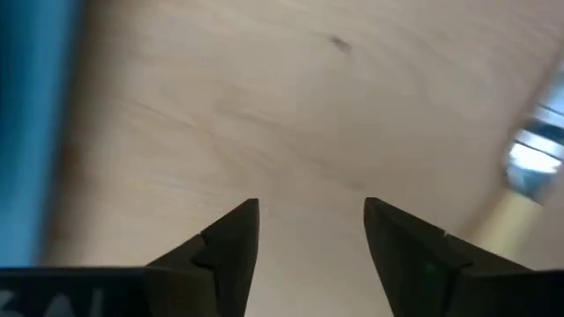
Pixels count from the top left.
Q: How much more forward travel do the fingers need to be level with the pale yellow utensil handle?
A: around 0.009 meters
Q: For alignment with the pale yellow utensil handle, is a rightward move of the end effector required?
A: yes
